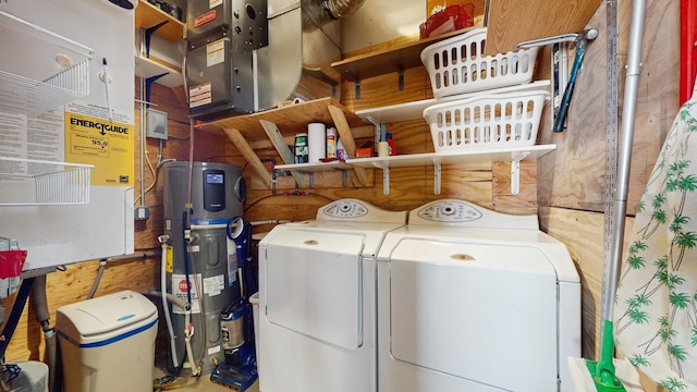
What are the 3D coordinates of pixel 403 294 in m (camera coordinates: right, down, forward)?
(0.23, 0.41, 1.04)

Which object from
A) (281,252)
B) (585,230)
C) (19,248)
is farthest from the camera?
(281,252)

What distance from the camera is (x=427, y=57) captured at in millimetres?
1341

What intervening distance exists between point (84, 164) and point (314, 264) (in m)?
0.92

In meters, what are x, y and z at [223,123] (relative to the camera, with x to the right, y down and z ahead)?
(-0.90, -0.52, 1.83)

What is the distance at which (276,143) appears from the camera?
1.92 meters

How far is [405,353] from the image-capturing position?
103 centimetres

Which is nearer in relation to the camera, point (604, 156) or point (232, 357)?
point (604, 156)

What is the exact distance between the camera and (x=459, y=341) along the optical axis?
95cm

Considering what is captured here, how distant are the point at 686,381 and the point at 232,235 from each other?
2.16 meters

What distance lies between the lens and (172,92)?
2209 millimetres

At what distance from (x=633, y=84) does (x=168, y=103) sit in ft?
9.07

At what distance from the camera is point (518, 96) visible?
1.09 m

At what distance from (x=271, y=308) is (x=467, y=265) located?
1055mm

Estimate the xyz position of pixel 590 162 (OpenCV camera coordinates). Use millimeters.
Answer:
(787, -108, 826)

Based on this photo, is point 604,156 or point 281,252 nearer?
point 604,156

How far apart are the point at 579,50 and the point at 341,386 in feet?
5.42

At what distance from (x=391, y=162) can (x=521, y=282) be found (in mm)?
940

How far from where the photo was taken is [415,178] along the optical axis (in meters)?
1.77

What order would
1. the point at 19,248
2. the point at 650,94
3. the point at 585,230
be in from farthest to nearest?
1. the point at 585,230
2. the point at 19,248
3. the point at 650,94

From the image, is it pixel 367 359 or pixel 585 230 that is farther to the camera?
pixel 367 359

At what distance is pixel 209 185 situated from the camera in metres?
1.88

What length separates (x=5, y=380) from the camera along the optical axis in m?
0.81
